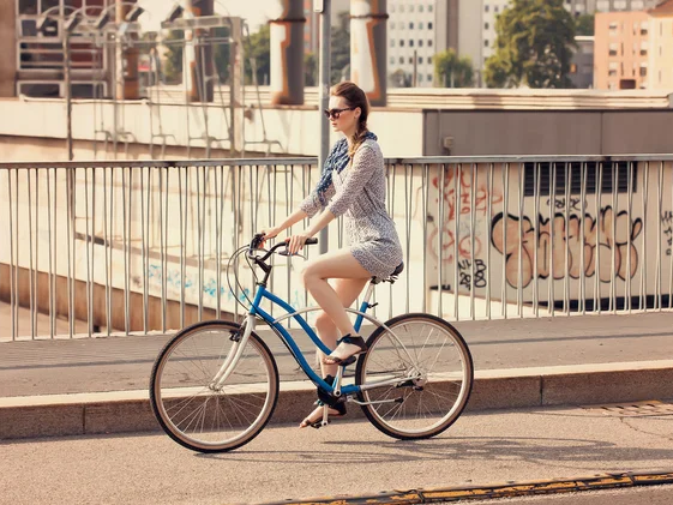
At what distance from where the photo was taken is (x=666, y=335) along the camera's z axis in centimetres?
924

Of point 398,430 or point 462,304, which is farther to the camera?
point 462,304

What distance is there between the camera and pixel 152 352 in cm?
857

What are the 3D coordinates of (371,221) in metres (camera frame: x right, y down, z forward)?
(0.16, -0.14, 6.41)

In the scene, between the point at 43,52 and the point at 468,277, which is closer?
the point at 468,277

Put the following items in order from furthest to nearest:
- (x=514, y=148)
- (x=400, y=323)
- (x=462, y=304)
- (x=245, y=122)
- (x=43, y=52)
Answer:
(x=43, y=52), (x=245, y=122), (x=514, y=148), (x=462, y=304), (x=400, y=323)

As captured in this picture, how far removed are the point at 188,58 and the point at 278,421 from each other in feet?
97.9

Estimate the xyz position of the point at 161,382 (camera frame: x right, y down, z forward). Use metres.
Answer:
(-0.78, 0.57, 6.12)

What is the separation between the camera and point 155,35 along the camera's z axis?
3473 centimetres

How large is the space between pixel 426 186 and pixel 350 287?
159 inches

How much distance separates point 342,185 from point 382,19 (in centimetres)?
2660

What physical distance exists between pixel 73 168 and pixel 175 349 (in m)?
3.42

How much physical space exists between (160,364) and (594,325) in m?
4.40

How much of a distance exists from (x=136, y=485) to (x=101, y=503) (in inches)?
11.6

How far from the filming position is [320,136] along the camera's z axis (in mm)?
8493

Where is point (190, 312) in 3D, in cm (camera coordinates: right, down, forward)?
(-217, 89, 2051)

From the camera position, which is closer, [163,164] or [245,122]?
[163,164]

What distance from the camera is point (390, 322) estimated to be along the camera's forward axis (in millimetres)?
6491

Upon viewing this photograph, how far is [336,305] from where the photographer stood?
632 centimetres

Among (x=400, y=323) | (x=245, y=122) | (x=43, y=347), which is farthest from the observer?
(x=245, y=122)

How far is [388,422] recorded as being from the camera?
6.59 m

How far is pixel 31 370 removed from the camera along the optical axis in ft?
26.1

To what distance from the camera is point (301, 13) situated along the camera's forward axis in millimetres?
33003
